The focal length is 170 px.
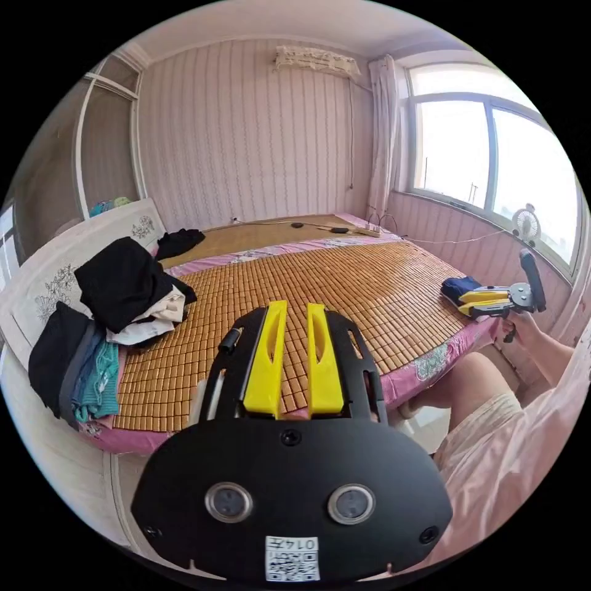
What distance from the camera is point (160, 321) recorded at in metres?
0.49

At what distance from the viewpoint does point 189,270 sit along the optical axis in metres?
0.95

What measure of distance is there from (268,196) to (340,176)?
3.011ft

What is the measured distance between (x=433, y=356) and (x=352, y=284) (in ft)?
1.50

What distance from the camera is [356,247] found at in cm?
111.4

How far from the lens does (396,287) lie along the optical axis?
739mm

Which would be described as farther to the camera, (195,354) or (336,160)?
(336,160)

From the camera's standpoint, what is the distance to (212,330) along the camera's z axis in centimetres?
56.6

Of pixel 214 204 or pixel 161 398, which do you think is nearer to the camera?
pixel 161 398

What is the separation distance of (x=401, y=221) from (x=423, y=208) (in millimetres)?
371

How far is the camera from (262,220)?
1.83 m

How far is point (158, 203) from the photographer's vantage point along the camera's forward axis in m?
1.31

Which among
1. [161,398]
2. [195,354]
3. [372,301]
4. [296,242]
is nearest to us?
[161,398]

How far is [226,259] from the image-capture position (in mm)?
1036

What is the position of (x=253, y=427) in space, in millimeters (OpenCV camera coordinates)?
(-15, 42, 48)

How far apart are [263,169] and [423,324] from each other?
76.69 inches

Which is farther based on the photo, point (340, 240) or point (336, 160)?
point (336, 160)

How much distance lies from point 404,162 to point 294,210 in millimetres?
1509

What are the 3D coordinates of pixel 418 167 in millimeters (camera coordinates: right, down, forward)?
(1458, -1618, 1411)

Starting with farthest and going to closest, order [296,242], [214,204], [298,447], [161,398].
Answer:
[214,204] → [296,242] → [161,398] → [298,447]

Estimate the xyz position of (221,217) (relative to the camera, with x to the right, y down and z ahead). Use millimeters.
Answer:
(-873, -933, 1698)

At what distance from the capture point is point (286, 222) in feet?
5.45

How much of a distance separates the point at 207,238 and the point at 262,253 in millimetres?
788
